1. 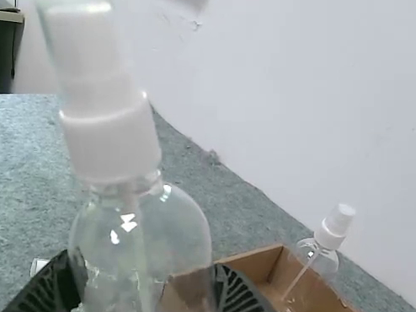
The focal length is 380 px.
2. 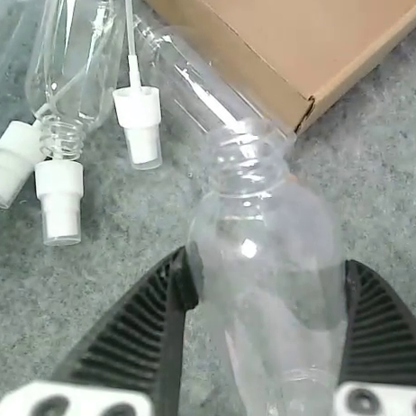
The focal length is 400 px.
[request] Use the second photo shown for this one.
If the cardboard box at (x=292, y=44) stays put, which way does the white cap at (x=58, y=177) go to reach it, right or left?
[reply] right
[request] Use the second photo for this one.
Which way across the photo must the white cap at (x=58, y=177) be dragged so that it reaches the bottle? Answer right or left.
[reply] right
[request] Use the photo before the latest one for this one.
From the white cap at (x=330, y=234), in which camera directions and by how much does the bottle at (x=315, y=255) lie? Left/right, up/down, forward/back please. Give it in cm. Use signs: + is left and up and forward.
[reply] [0.4, -2.1, 2.1]
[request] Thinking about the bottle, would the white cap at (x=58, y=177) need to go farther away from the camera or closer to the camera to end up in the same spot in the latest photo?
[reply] closer
